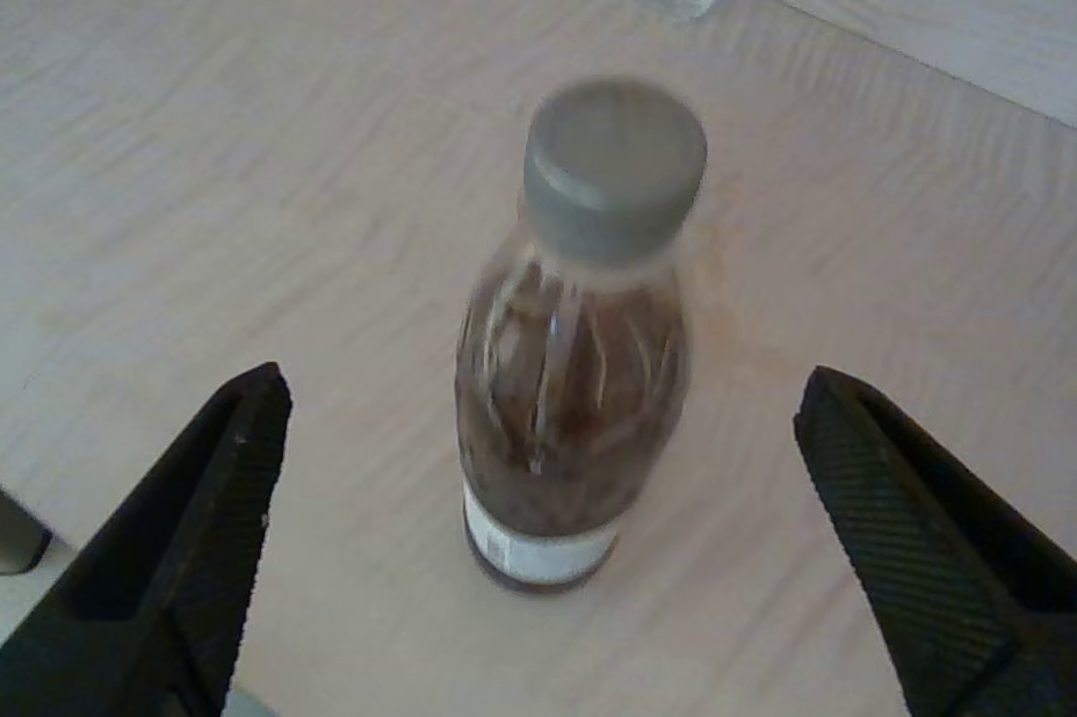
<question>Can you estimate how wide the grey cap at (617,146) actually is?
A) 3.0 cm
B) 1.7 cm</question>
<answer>A</answer>
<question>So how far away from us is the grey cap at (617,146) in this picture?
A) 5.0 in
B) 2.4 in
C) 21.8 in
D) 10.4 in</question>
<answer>A</answer>
